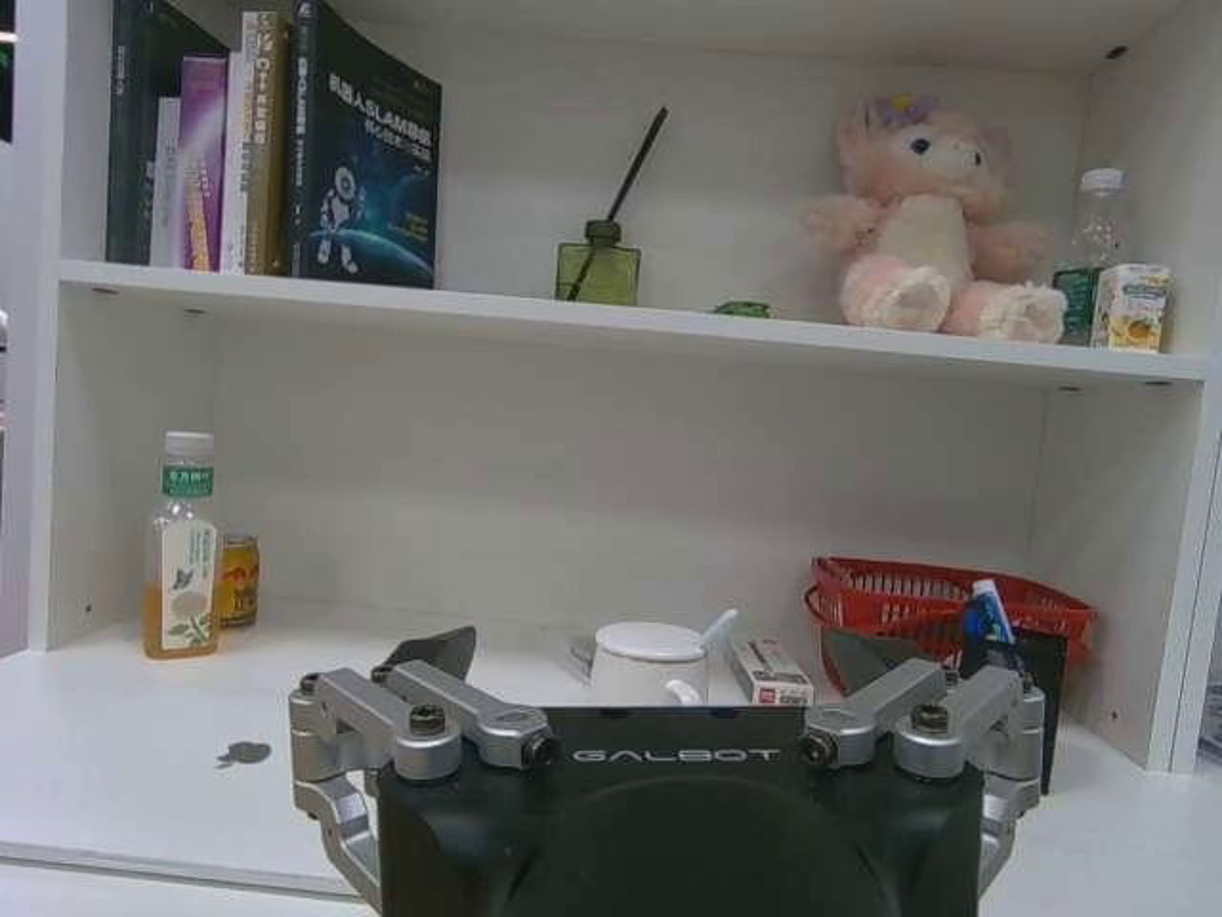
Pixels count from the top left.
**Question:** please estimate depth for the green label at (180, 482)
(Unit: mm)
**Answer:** Approximately 660mm.

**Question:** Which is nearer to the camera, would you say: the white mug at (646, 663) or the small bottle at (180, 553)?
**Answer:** The white mug.

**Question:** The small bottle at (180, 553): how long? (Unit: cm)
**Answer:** Approximately 20.0cm.

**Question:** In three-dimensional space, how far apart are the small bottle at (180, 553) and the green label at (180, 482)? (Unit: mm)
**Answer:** Approximately 62mm.

